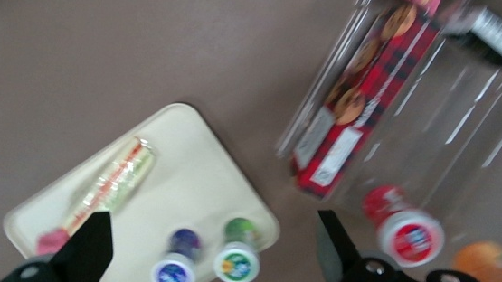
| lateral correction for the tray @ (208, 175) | Left. |
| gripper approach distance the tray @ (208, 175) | 36.4 cm. |
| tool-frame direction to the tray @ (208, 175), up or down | Down. |
